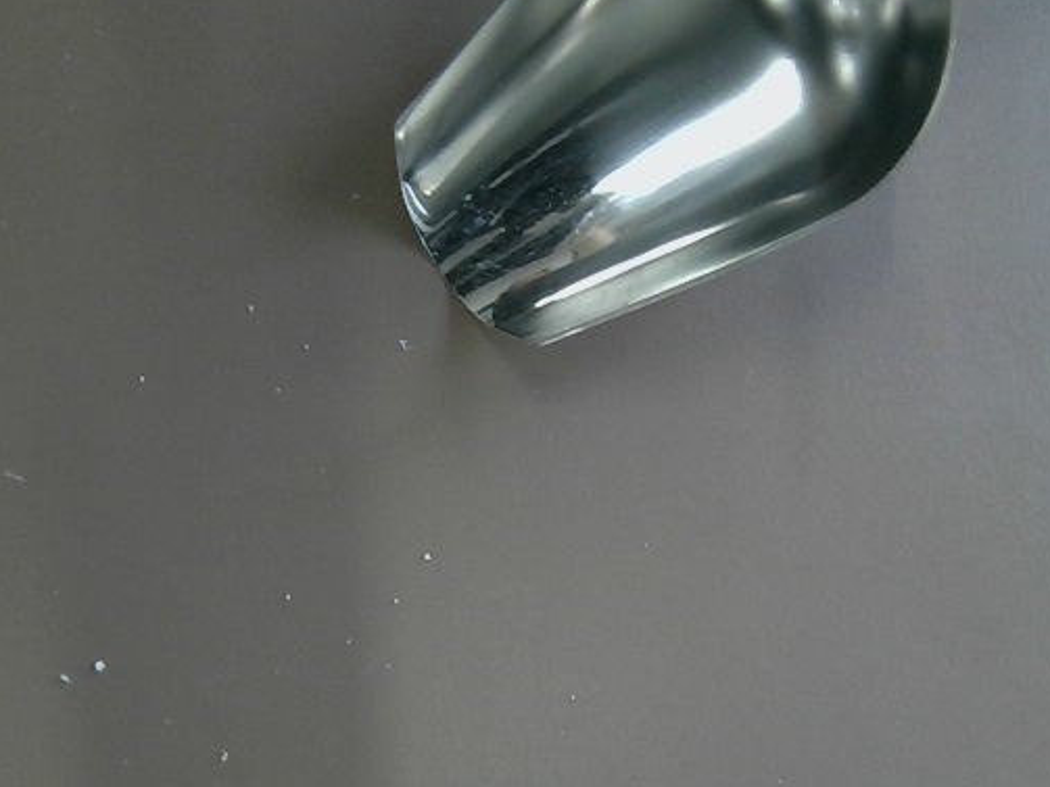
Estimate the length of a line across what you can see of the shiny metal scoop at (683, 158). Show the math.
True span ≈ 13.1 cm
Edge pixels: (395, 158), (900, 158)
Apparent span = 900 − 395 = 505 px
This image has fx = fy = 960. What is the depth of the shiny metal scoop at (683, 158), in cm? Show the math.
Distance from the camera = focal length × true span ÷ apparent span = 960 × 13.1 ÷ 505 = 24.9 cm
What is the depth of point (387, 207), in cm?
27.4
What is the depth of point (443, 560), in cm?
28.8
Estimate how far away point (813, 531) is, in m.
0.29
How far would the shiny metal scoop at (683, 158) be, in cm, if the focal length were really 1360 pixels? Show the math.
Distance from the camera = focal length × true span ÷ apparent span = 1360 × 13.1 ÷ 505 = 35.3 cm
